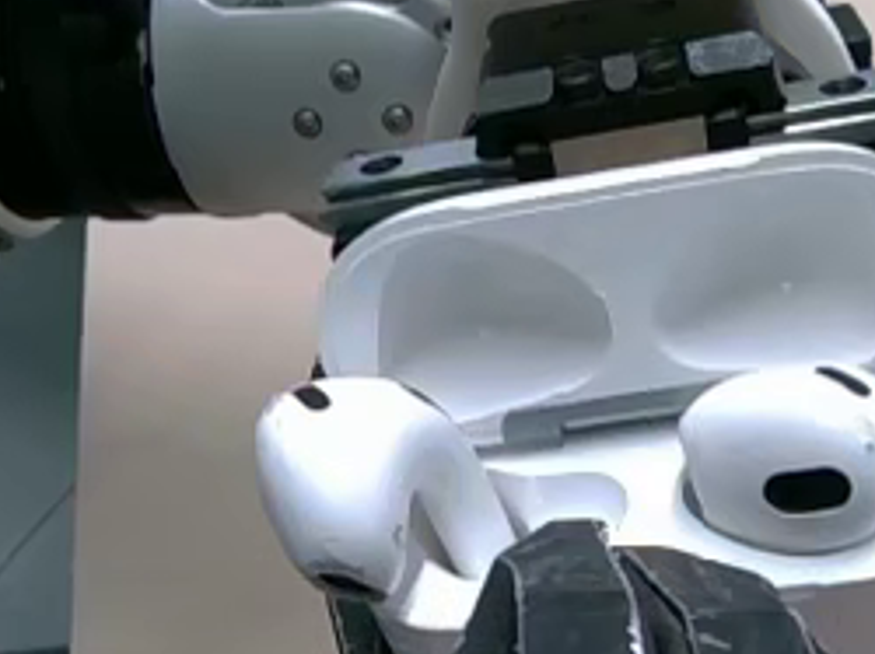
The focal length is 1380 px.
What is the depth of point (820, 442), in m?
0.114
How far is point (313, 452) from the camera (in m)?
0.119
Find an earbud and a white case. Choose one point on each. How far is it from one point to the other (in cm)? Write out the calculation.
Earbud: pixel (796, 452), depth ≈ 11.5 cm
White case: pixel (561, 313), depth ≈ 13.3 cm
Offset across the image ≈ 2.4 cm
Depth offset = 13.3 − 11.5 = 1.8 cm
Straight-line distance = √(offset across the image² + depth offset²) = √(2.4² + 1.8²) = 3.0 cm
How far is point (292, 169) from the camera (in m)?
0.270
